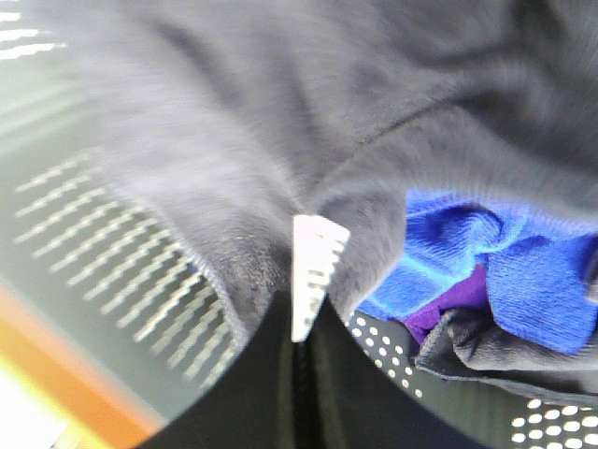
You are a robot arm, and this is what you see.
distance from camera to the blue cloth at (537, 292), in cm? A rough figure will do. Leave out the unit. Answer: 22
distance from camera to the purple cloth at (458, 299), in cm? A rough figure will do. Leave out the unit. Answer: 29
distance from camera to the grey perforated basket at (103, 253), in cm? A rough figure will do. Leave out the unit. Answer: 25
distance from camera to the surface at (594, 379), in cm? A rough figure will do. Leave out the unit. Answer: 23
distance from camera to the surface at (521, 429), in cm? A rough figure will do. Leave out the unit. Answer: 27
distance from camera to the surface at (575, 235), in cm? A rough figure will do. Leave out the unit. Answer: 20
